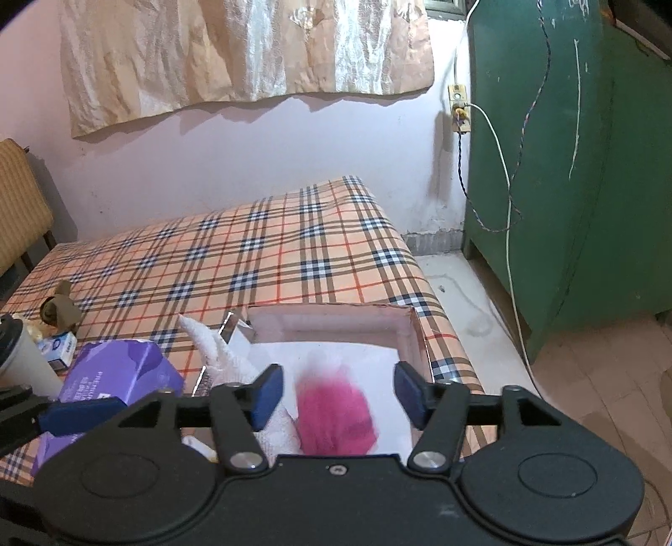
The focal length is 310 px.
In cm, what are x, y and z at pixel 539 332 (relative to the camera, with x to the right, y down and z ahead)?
(51.5, 9.7, 68.7)

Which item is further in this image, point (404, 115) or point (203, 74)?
point (404, 115)

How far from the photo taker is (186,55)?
67.7 centimetres

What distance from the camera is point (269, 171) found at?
976mm

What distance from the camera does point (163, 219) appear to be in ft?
3.385

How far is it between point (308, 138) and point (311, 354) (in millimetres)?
842

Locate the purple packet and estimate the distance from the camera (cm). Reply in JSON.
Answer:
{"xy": [122, 369], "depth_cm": 20.0}

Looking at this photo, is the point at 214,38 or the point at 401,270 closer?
the point at 401,270

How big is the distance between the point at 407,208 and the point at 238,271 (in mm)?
824

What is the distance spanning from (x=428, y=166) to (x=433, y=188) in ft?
0.278

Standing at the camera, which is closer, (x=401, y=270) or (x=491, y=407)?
(x=491, y=407)

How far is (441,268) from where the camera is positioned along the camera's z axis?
3.687ft

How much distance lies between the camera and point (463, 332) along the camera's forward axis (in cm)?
88.4

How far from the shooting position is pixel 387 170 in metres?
1.008

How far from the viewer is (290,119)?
2.874 ft

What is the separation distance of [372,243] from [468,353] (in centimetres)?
55.0

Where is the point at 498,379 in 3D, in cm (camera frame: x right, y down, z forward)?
(42.6, 22.5, 73.9)

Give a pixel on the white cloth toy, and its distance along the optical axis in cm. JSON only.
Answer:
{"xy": [218, 353], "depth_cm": 21.0}

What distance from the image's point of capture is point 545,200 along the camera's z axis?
58.1cm

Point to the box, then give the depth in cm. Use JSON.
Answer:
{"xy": [411, 335], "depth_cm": 28.5}

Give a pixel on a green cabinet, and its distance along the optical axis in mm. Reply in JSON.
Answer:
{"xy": [587, 168], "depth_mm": 423}
